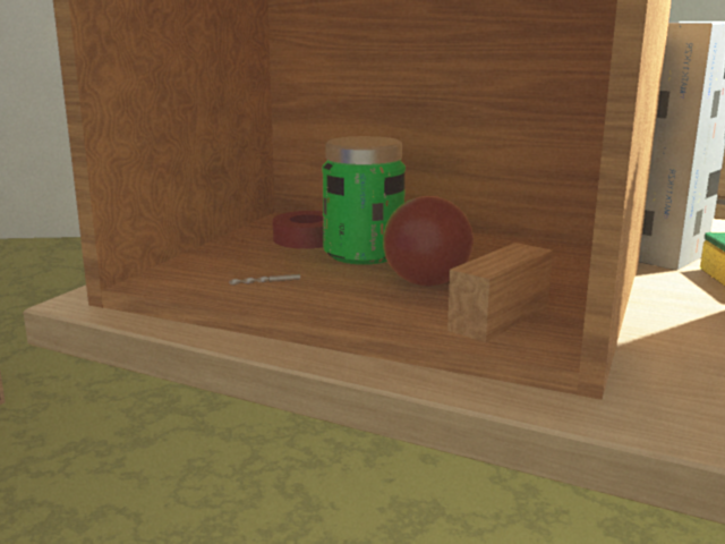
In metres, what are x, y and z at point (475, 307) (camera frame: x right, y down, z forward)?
(0.069, 0.022, 0.470)

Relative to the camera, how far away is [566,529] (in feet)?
5.77

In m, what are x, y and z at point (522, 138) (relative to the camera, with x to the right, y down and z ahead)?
(0.140, -0.117, 0.670)

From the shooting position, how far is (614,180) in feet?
1.29

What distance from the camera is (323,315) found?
513 mm

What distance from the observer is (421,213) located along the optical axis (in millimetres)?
538

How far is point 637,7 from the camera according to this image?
1.203 ft

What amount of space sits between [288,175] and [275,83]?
9.2 centimetres

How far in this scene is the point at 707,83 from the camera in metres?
0.61

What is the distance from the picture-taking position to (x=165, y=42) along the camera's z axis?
23.29 inches

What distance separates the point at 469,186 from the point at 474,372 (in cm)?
28.3

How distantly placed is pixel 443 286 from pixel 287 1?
33.3 centimetres

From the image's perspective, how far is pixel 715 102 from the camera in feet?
2.06

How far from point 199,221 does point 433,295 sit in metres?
0.23

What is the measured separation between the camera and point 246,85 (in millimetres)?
709

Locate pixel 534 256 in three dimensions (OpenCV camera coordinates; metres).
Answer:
(0.113, -0.010, 0.503)

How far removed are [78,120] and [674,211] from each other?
1.562 feet

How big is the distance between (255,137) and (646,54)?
41.8 cm
